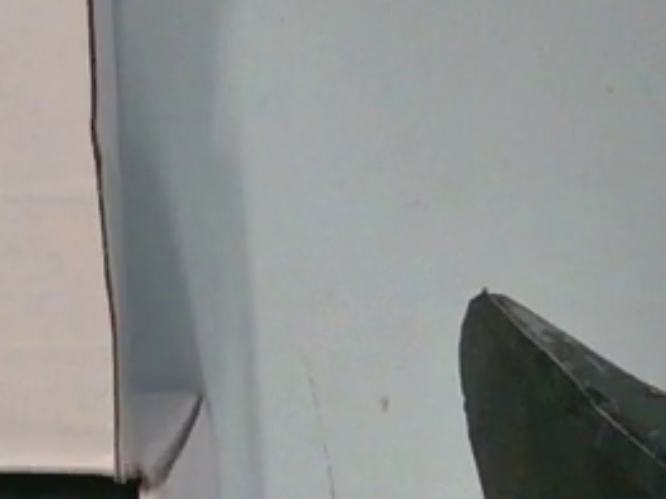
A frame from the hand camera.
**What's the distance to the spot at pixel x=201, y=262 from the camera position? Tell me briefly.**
Approximately 0.283 metres.

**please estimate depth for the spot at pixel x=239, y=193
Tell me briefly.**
It's about 0.279 metres away.

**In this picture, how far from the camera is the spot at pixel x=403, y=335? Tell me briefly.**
Looks like 0.283 metres.

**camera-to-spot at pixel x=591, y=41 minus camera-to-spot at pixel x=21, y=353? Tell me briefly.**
It's 0.036 metres deeper.

